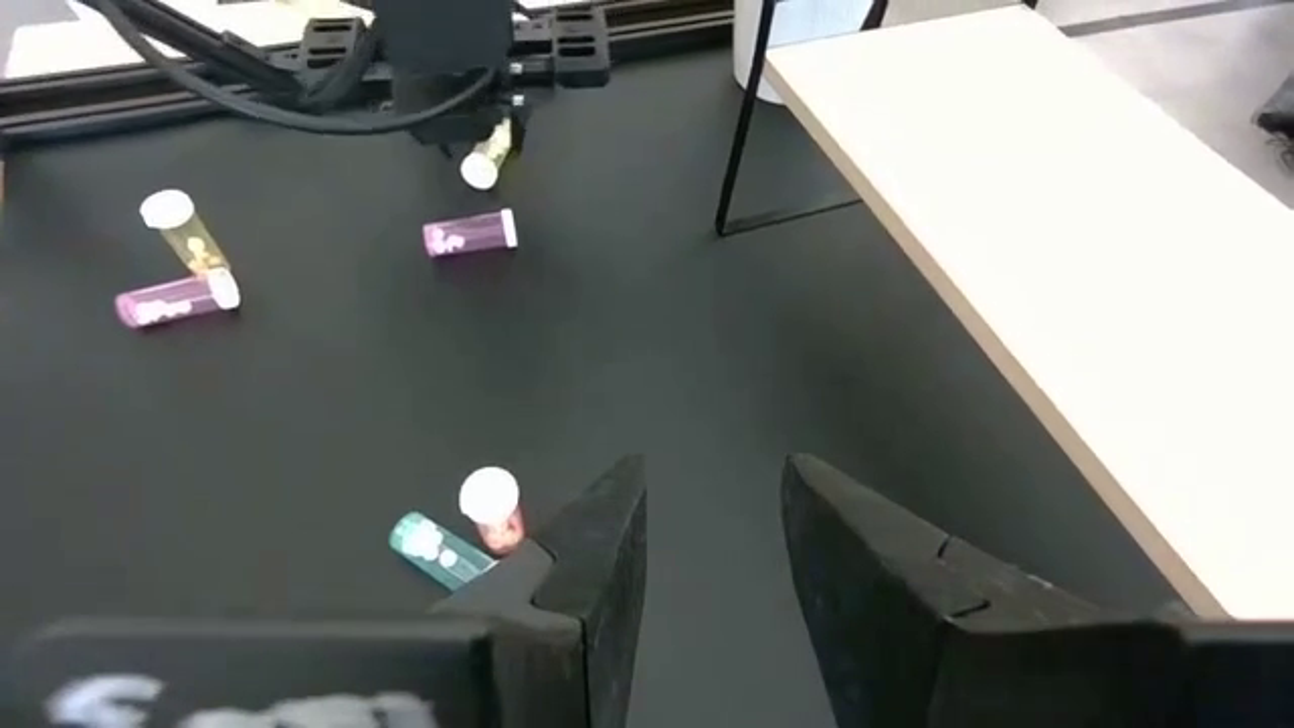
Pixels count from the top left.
> teleop here, will the white round cap at (492, 492) fit between the pads at 1.9 inches open? (yes/no)
yes
> Let me know the depth of the white round cap at (492, 492). Measure in inches. Tell me briefly.
Along the camera's viewing axis, the white round cap at (492, 492) is 12.3 inches out.
